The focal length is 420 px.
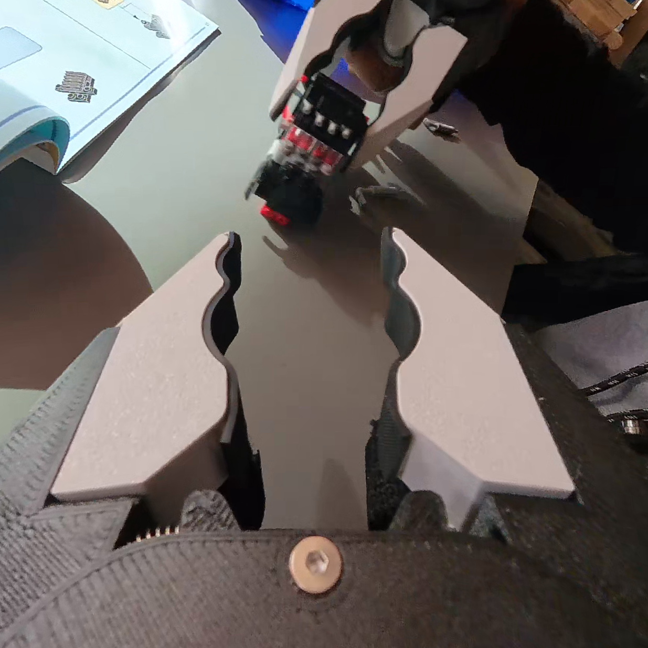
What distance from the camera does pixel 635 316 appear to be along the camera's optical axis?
11.25 inches

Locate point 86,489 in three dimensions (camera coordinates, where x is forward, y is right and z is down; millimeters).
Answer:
(64, -35, 24)

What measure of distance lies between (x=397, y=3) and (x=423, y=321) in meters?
0.244

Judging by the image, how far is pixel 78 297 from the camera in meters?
0.152

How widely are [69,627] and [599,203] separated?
459 mm

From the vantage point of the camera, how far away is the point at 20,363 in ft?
0.439

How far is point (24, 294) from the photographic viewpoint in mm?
142

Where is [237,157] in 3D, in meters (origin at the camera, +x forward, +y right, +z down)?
(0.233, -0.050, -0.097)

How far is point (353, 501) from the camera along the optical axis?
7.05 inches

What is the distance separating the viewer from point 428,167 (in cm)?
36.5

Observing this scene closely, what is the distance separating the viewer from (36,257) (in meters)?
0.149

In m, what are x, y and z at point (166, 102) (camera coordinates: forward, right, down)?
(0.221, -0.088, -0.125)

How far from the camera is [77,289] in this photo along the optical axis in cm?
15.3

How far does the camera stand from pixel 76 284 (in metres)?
0.153

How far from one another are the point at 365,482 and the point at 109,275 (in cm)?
13.4
